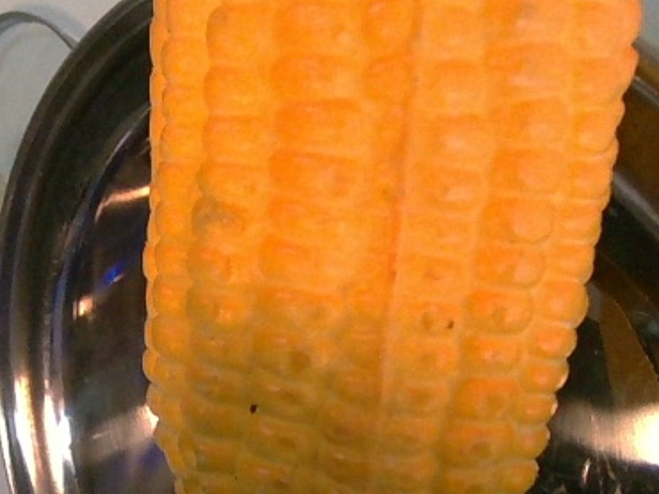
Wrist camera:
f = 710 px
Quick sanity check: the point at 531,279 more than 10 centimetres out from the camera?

No.

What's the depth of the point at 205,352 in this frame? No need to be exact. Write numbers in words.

Seven centimetres.

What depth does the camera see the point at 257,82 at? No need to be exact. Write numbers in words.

Six centimetres.

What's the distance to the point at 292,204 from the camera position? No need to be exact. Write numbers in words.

Six centimetres.

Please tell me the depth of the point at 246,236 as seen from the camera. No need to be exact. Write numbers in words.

Six centimetres.

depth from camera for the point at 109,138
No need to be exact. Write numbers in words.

Seventeen centimetres.

